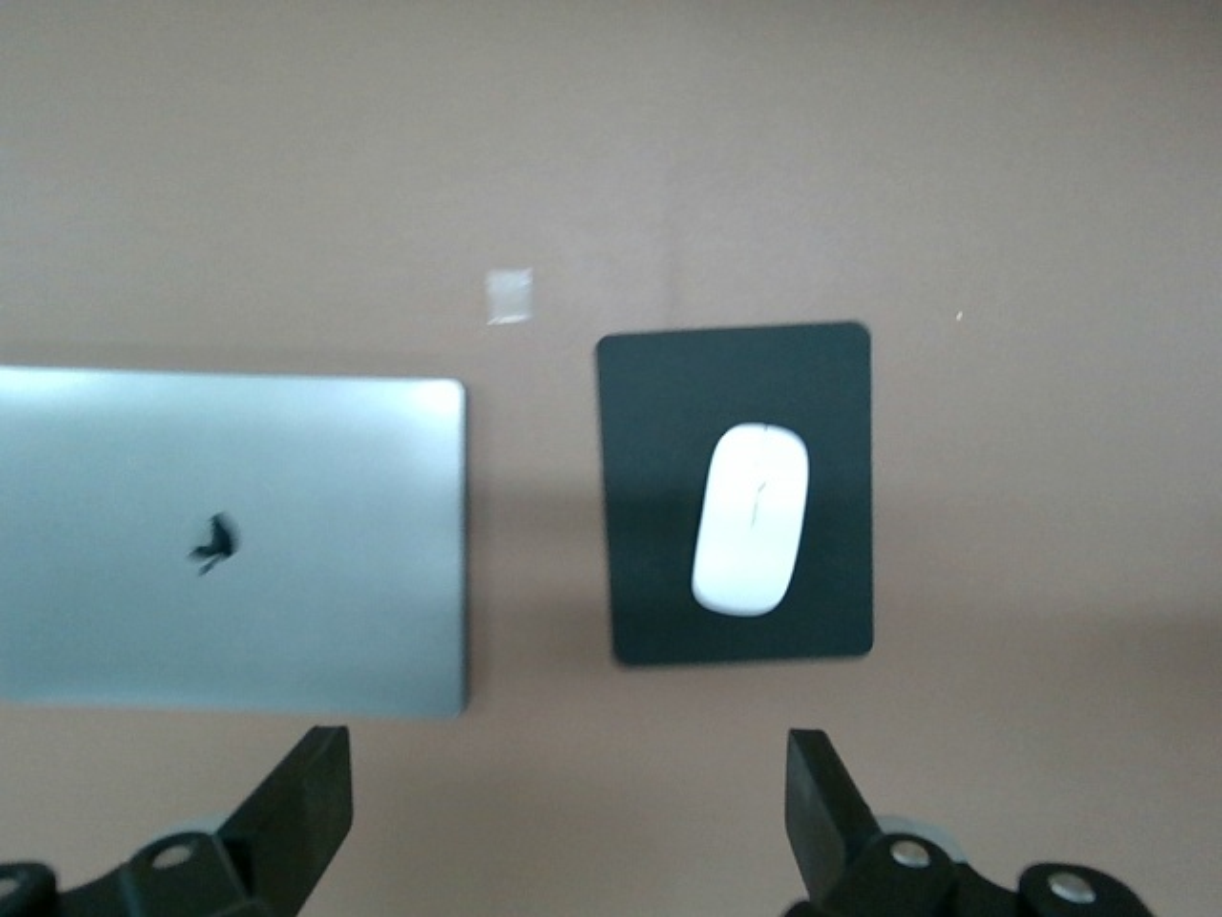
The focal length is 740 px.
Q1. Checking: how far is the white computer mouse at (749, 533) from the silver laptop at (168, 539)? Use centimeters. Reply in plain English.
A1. Looks like 35.6 cm.

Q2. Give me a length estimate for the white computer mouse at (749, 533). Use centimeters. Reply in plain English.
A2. It's 12.0 cm long.

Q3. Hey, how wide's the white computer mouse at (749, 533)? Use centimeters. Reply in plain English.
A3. 6.1 cm or so.

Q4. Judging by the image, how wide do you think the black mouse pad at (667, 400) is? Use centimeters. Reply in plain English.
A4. 16.1 cm wide.

